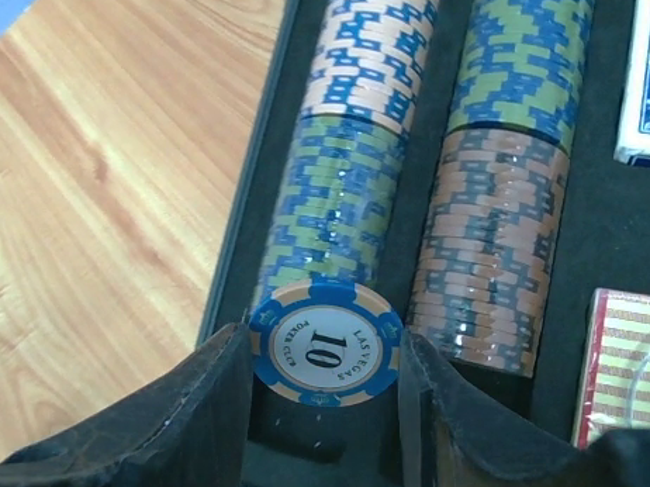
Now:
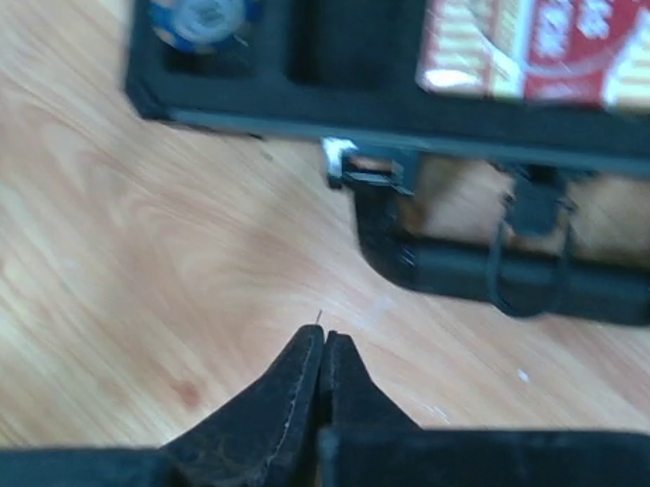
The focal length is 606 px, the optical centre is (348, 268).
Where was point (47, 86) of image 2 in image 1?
[71, 384]
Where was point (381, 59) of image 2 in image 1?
hidden
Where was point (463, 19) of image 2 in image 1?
hidden
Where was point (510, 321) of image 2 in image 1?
out of view
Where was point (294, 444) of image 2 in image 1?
on the gripper
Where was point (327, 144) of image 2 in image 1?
out of view
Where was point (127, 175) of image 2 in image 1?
out of view
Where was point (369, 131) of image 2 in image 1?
out of view
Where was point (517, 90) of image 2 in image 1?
out of view
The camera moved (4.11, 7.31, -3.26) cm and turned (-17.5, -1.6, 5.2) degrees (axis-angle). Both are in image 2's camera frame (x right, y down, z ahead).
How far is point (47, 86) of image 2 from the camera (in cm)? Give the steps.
In image 1: (71, 384)
Lens distortion: small
Without the rotation = (71, 384) rotated by (17.5, 1.6, -5.2) degrees = (99, 220)
Parallax in y = 220 - 86 = 134 px
Pixels from centre = 220 - 268 = -48 px
Depth = (focal length × move down - pixels from centre × move ahead) / parallax = (606 × 7.31 - (-48) × (-3.26)) / 134 = (4429.86 - 156.48) / 134 = 4273.38 / 134 = 31.9 cm
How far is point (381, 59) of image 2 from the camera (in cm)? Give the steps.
In image 1: hidden, so can't triangulate
Depth by eye ≈ 23.0 cm
